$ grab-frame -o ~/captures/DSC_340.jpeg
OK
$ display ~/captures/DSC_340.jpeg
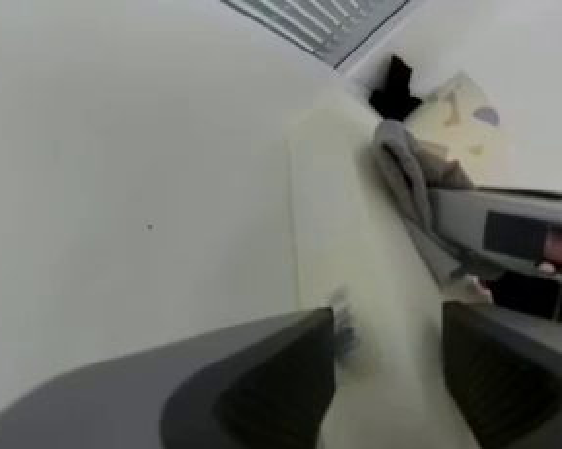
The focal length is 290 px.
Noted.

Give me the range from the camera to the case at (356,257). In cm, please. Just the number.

11.9

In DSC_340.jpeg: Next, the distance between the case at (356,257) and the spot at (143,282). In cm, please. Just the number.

8.0

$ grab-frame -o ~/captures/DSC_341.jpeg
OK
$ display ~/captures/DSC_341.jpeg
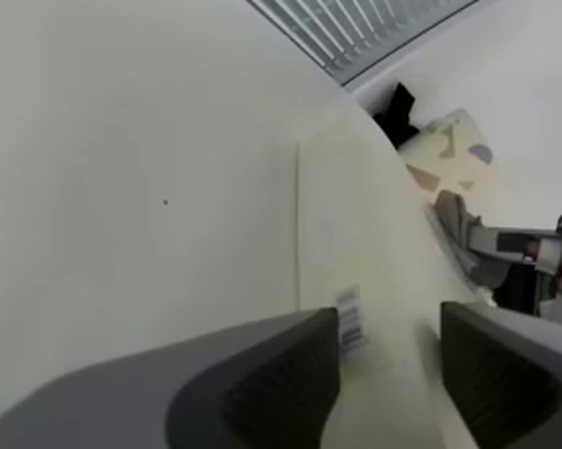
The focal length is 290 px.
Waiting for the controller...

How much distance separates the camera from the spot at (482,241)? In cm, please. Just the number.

23.5

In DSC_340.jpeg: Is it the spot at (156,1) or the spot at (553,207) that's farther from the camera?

spot at (156,1)

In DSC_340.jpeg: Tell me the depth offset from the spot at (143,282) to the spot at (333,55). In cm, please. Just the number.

38.2

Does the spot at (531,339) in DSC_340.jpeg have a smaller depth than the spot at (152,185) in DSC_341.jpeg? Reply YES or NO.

YES

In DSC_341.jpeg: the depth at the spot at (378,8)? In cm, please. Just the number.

38.7

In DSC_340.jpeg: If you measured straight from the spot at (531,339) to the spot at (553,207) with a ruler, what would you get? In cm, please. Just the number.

7.9

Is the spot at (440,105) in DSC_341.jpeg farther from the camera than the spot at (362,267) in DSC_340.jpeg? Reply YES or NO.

YES

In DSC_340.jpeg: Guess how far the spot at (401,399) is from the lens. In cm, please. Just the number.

8.6

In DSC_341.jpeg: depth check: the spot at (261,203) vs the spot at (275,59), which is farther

spot at (275,59)

